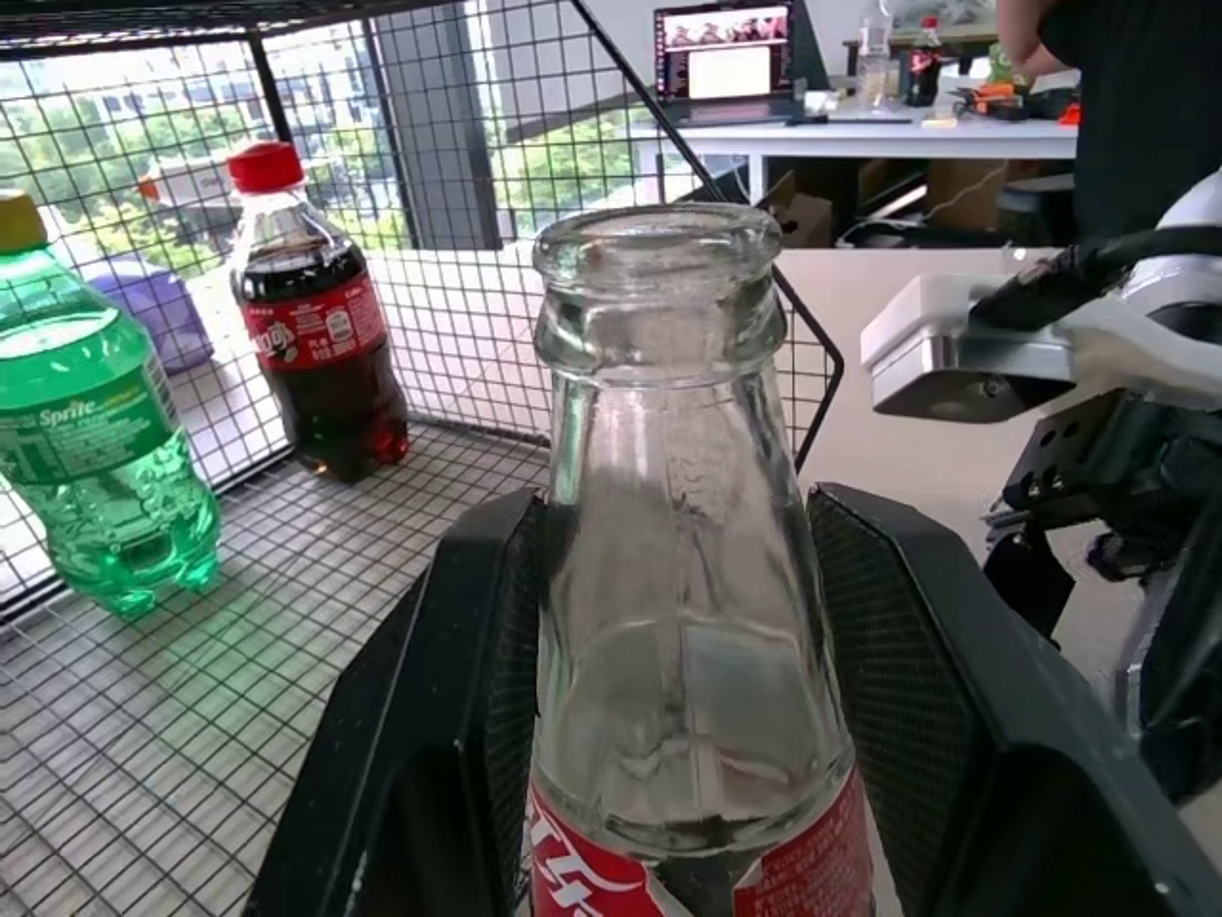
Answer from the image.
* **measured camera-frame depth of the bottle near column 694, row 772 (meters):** 0.093
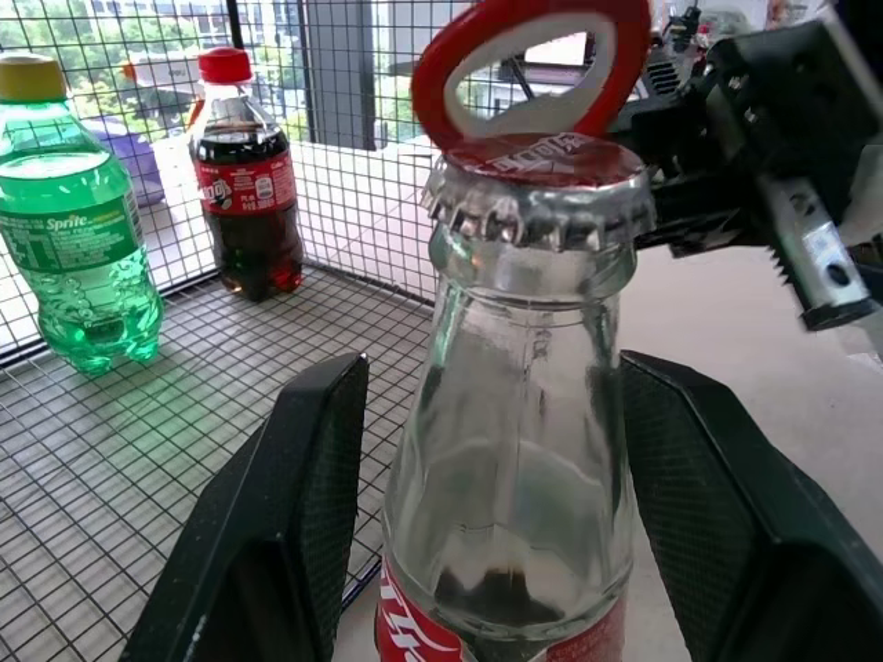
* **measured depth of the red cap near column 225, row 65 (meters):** 0.313
